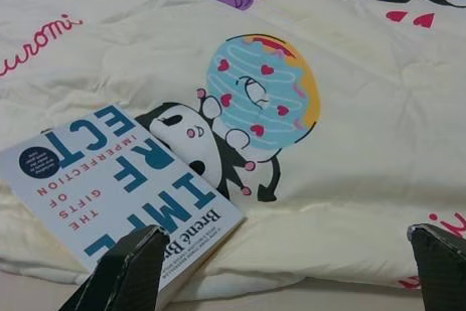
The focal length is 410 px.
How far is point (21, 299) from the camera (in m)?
0.403
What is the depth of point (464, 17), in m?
0.448
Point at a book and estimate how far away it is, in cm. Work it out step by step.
Location: (112, 196)
Edge pixels: (63, 243), (161, 144)
Apparent span = sqrt((161 - 63)^2 + (243 - 144)^2) = 139 px
Actual span: about 13.7 cm
Distance = focal length * actual span / apparent span = 410 * 13.7 / 139 = 40.4 cm
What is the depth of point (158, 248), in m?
0.103
